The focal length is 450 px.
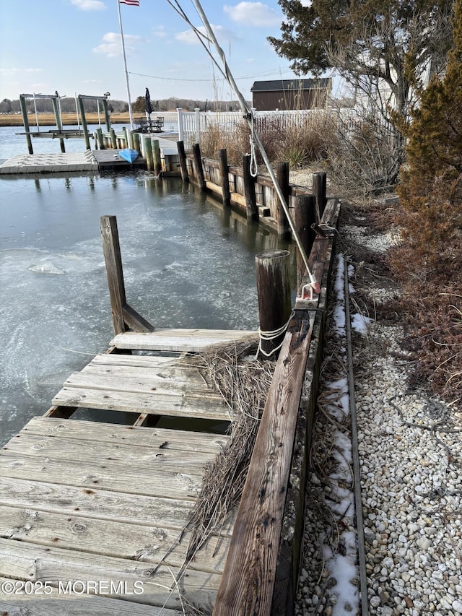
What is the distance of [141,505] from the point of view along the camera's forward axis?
2242 millimetres

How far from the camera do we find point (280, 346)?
323 centimetres

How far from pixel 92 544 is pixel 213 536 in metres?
0.55

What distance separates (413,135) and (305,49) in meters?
12.0

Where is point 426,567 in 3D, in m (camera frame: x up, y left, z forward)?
(-1.07, -0.80, 1.84)

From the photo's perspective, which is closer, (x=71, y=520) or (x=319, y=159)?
(x=71, y=520)

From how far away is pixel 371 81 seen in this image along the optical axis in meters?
8.30

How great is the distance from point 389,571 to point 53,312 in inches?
187

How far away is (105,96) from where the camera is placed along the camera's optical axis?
26.7 meters

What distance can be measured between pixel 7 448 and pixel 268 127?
1180 cm

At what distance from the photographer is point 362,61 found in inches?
342

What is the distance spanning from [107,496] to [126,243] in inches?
261

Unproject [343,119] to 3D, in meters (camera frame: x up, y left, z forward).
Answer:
(4.04, -2.42, 9.59)

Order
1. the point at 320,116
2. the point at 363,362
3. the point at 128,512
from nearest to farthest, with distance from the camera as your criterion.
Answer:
the point at 128,512 < the point at 363,362 < the point at 320,116

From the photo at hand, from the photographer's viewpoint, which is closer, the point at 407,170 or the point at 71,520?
the point at 71,520

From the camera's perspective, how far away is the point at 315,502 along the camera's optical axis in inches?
85.3

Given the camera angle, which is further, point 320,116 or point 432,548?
point 320,116

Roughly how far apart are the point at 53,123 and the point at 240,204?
5942 cm

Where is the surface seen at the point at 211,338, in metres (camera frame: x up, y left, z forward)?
(-0.27, 0.17, 3.98)

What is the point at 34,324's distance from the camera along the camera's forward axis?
5230 millimetres

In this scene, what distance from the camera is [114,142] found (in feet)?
88.6

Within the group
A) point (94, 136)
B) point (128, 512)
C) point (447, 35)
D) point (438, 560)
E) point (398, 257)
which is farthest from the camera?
point (94, 136)

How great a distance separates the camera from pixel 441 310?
11.1ft
